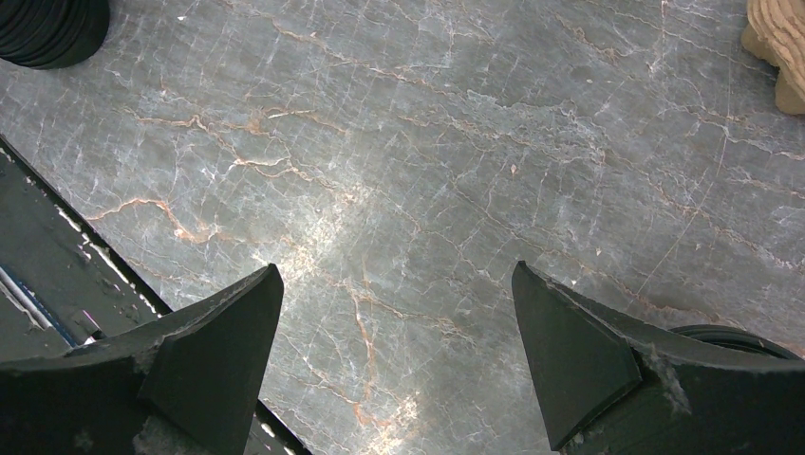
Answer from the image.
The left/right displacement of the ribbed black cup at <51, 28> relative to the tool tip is 9.2 in left.
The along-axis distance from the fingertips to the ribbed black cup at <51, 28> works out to 7.8 in.
